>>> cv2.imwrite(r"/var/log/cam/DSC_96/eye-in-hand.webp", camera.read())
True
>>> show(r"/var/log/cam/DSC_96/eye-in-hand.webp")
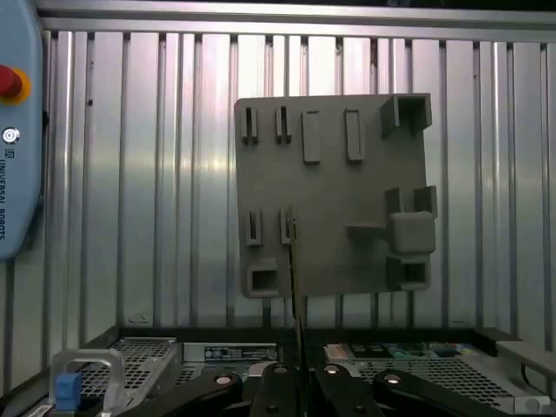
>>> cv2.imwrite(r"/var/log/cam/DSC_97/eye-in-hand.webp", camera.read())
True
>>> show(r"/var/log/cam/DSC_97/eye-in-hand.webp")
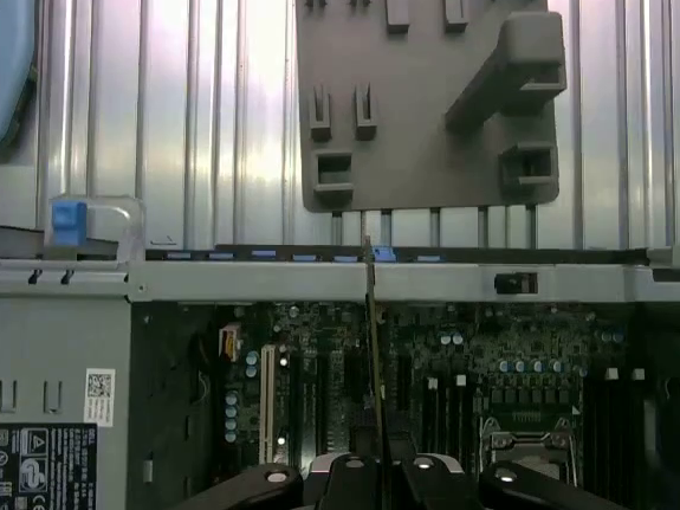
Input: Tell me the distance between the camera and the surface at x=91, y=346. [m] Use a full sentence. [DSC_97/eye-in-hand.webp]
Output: The depth of the surface at x=91, y=346 is 0.209 m.
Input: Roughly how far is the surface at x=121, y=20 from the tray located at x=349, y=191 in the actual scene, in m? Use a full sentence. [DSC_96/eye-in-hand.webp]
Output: Between the surface at x=121, y=20 and the tray located at x=349, y=191, the distance is 0.316 m.
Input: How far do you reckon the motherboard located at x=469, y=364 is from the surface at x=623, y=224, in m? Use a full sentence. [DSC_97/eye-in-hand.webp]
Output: The motherboard located at x=469, y=364 and the surface at x=623, y=224 are 0.175 m apart.
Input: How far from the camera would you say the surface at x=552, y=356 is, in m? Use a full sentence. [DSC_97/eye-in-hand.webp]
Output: Measured from the camera, the surface at x=552, y=356 is 0.356 m away.
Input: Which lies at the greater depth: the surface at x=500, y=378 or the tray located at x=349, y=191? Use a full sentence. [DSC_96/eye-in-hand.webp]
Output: Of the surface at x=500, y=378 and the tray located at x=349, y=191, the camera is farther from the tray located at x=349, y=191.
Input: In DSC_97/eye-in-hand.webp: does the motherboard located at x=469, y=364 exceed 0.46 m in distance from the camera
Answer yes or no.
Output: no
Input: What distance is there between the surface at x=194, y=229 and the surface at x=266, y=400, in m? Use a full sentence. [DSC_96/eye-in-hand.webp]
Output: The direct distance between the surface at x=194, y=229 and the surface at x=266, y=400 works out to 0.300 m.
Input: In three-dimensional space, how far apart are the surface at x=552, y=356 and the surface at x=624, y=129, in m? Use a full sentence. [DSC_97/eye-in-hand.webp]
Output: distance from the surface at x=552, y=356 to the surface at x=624, y=129 is roughly 0.199 m
